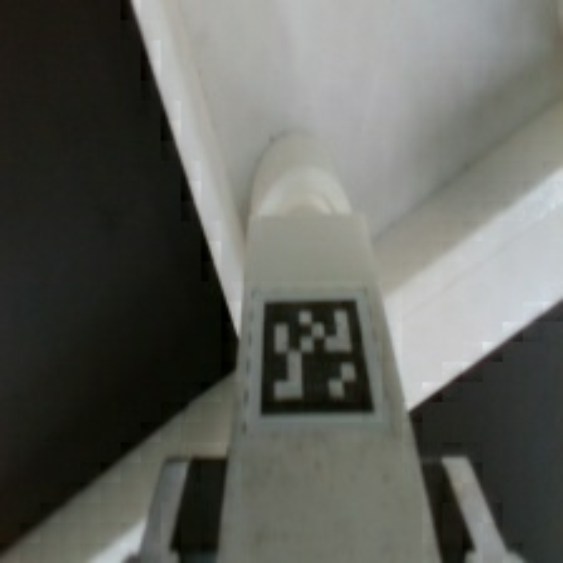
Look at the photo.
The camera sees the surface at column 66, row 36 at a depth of 0.126 meters.
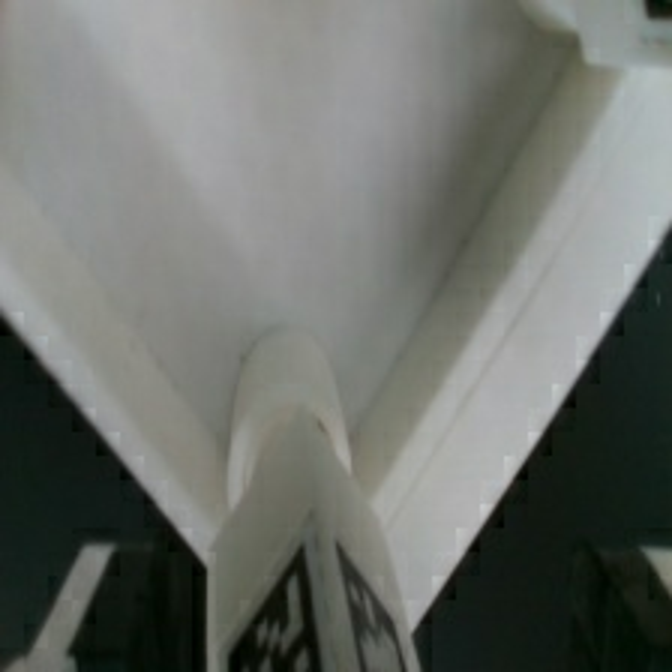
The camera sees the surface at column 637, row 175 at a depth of 0.124 meters.
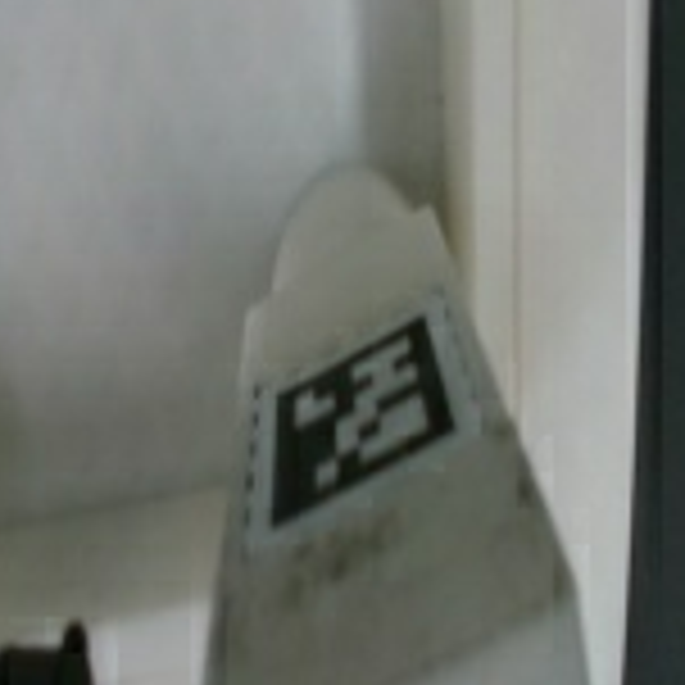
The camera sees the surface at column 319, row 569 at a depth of 0.070 meters.
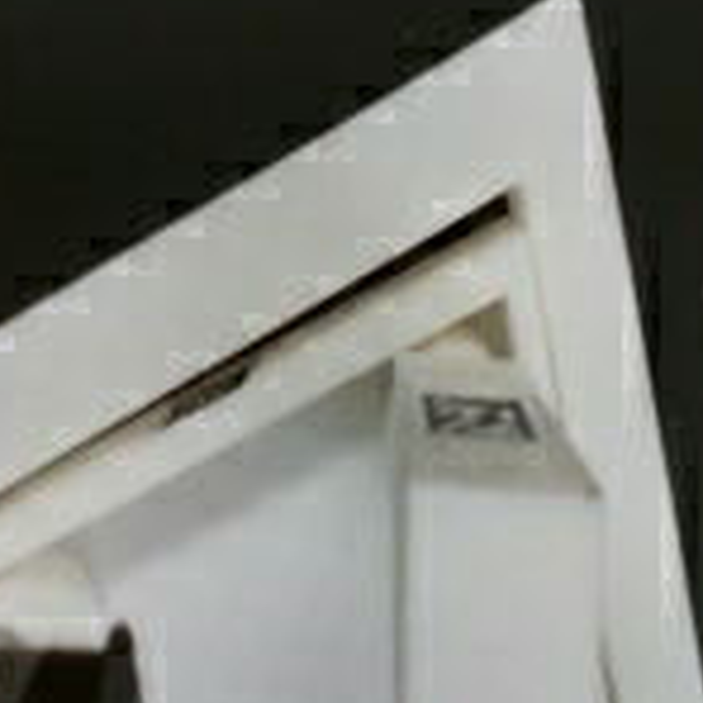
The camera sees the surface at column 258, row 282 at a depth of 0.175 meters.
